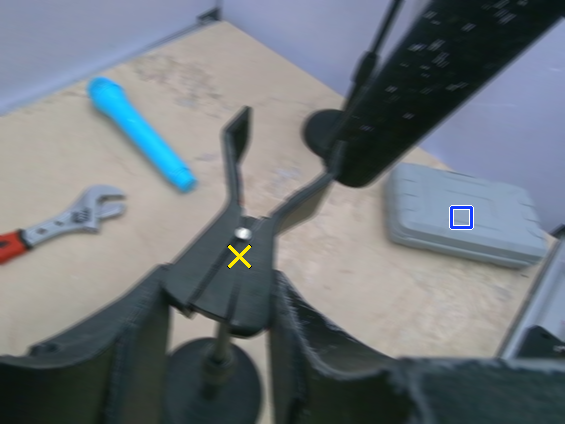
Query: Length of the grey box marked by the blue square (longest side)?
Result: 8.0 in
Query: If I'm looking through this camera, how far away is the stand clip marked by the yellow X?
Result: 5.3 in
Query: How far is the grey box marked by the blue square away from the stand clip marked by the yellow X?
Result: 17.9 in
